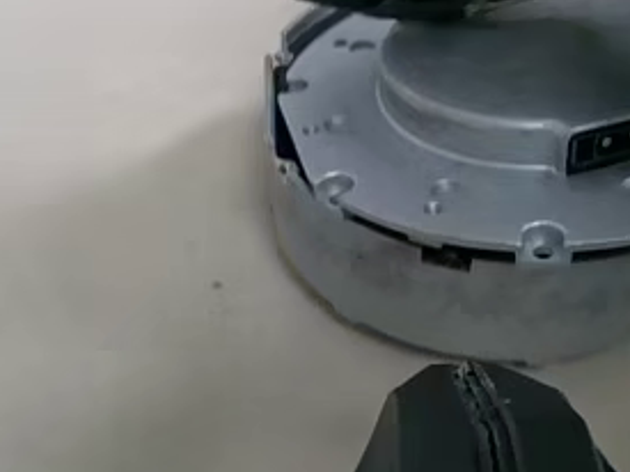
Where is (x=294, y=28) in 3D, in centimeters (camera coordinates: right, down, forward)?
(-0.4, -4.1, 18.4)

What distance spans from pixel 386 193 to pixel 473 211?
0.58 inches

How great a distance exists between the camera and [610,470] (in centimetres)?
7.2

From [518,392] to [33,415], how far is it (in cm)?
10.0

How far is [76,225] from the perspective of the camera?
0.18 metres

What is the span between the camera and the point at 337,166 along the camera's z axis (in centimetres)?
15.3

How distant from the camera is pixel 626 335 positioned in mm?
155

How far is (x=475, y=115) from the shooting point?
14.6cm

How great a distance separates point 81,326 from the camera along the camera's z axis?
166mm

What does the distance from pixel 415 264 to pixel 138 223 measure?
6.4 cm

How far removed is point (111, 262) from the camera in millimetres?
178

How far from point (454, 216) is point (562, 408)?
6.9 cm

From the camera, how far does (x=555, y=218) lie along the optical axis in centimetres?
13.9

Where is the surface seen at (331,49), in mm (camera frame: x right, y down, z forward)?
(3, -35, 175)

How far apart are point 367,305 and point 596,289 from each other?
0.129 ft

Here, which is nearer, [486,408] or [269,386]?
[486,408]

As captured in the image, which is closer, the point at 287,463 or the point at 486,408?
the point at 486,408

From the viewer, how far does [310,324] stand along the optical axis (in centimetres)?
16.5

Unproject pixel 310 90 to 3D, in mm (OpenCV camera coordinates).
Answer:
(0, -26, 168)

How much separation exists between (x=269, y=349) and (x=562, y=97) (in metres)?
0.07
